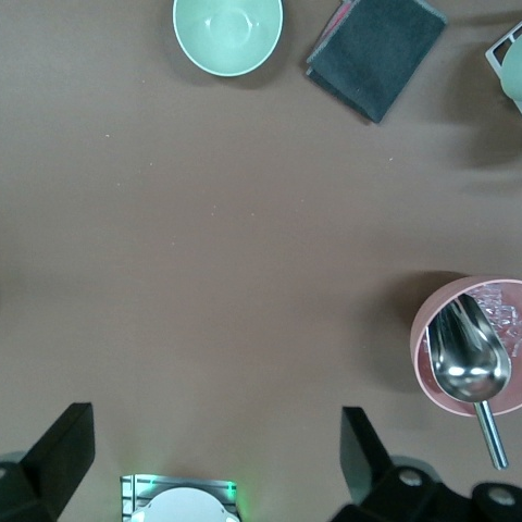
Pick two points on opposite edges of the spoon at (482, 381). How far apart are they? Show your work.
True size ≈ 8.4 cm
Edges: (454, 398), (510, 365)
Apparent size = √((510 − 454)² + (398 − 365)²) = 65 px
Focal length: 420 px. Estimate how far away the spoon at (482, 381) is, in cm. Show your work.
Depth = focal length × true size / apparent size = 420 × 8.4 / 65 = 54.3 cm
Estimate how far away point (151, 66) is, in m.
0.524
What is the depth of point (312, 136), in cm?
54.9
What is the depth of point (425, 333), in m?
0.560
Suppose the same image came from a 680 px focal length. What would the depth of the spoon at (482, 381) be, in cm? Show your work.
Depth = focal length × true size / apparent size = 680 × 8.4 / 65 = 87.9 cm
